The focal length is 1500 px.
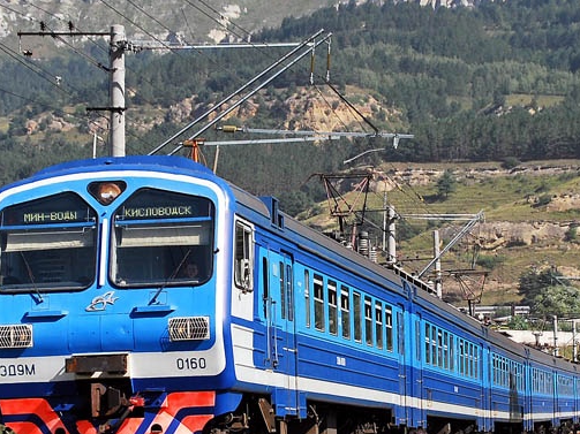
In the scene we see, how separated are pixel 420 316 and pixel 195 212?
14466 millimetres

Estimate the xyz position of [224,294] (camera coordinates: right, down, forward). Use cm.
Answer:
(-81, 95, 1849)

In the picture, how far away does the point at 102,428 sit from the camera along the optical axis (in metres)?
18.8

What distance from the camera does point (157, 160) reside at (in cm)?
1964

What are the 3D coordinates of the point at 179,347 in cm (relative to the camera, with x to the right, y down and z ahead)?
(-136, 160, 1840)

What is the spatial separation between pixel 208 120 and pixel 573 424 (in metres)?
53.7

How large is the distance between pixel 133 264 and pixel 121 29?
36.6ft

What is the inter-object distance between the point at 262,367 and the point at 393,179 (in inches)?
983

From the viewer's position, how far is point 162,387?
1855 cm

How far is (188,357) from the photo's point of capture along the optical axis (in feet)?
60.3

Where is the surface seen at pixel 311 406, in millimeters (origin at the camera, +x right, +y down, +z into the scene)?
(351, 3050, 23956)

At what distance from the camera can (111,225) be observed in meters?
18.9

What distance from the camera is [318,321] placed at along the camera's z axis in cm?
2341

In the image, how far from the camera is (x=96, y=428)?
18.8 m

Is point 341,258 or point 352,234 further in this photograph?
point 352,234

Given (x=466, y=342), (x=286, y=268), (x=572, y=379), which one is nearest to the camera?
(x=286, y=268)

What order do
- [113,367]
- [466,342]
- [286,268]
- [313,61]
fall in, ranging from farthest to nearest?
[466,342]
[313,61]
[286,268]
[113,367]

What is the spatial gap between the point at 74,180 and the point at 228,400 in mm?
3420

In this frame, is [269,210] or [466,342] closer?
[269,210]

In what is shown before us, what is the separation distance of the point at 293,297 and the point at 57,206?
431 cm

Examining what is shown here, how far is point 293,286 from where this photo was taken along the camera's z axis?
72.1 feet

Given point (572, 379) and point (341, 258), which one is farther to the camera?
point (572, 379)

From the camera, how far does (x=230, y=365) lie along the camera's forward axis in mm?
18458
